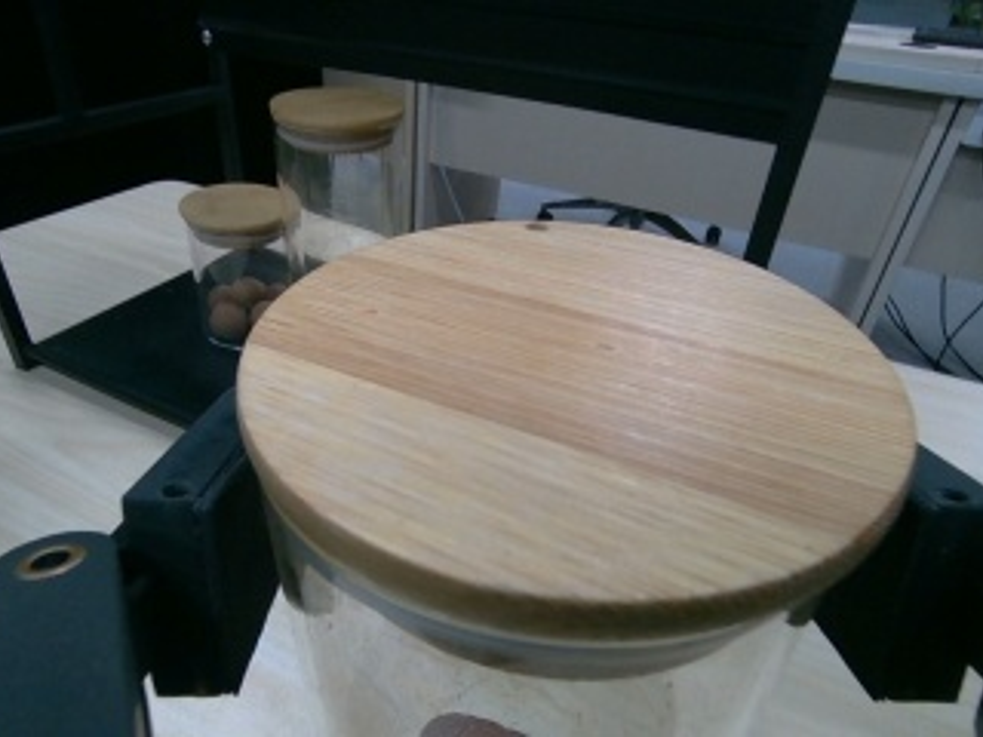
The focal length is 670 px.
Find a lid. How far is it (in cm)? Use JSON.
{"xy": [575, 416], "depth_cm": 6.4}
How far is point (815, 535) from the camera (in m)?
0.05
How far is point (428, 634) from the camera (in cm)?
5.5
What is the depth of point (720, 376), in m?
0.07
